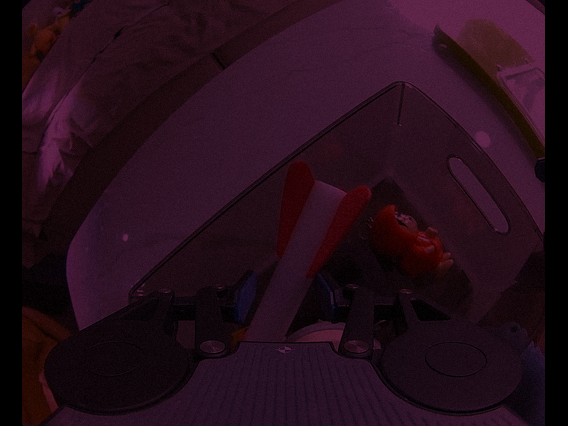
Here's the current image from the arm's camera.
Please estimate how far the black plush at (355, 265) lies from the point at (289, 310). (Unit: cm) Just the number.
8.7
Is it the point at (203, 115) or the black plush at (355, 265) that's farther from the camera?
point at (203, 115)
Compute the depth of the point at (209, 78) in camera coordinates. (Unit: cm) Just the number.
78.6
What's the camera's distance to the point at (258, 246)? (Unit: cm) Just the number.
25.6
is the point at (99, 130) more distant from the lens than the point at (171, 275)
Yes
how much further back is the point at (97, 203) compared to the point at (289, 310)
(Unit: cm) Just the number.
31.9
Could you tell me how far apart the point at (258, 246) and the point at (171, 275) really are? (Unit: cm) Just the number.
9.7
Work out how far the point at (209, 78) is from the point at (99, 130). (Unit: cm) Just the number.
45.1
